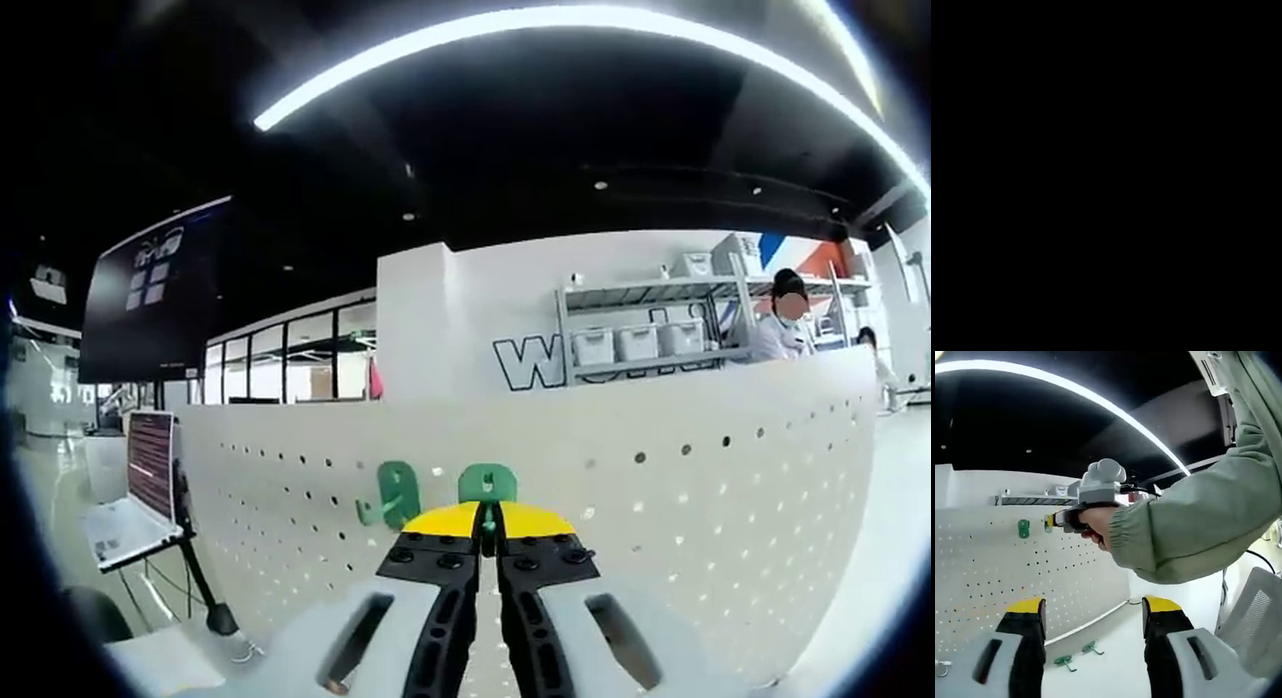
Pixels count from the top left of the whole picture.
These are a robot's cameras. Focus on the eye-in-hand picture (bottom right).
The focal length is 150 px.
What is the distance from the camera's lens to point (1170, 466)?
4.44 metres

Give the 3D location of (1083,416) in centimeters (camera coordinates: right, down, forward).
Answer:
(-37.0, -178.5, 203.9)

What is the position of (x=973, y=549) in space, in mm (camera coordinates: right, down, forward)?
(-273, 52, 219)

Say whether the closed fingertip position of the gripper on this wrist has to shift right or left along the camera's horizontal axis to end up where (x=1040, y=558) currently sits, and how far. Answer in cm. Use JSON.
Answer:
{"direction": "left", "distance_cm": 14.7}

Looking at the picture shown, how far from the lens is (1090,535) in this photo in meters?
0.26

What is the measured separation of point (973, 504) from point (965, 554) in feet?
8.67

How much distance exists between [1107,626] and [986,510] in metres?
0.45

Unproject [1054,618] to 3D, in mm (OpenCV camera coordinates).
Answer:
(-135, 248, 328)

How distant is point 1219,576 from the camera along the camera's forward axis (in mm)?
559

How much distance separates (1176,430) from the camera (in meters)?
2.65

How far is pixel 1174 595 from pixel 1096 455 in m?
3.29

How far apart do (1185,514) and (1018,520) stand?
0.33m

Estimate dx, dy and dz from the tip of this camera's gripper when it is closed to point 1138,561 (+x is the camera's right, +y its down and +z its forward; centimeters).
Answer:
(5.1, -1.1, 5.3)

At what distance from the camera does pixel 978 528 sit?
9.22 inches

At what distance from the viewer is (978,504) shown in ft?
6.33

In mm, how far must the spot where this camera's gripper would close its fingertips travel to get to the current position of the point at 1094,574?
349

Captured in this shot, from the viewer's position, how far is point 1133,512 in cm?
17.7

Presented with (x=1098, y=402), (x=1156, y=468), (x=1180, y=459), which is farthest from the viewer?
(x=1156, y=468)

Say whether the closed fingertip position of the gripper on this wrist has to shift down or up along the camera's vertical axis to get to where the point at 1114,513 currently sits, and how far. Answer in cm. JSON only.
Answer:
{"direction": "up", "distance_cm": 6.8}

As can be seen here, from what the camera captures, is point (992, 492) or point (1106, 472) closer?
point (1106, 472)

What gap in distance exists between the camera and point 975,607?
19.2 centimetres

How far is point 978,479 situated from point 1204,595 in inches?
129.22

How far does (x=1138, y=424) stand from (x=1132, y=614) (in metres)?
2.36

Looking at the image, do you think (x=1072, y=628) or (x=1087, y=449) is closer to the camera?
(x=1072, y=628)

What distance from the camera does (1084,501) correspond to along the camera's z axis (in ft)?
0.79

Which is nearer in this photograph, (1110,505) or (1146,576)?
(1146,576)

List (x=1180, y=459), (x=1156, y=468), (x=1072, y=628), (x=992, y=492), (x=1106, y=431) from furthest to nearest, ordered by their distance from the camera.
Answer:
(x=1156, y=468) > (x=1180, y=459) > (x=1106, y=431) > (x=992, y=492) > (x=1072, y=628)
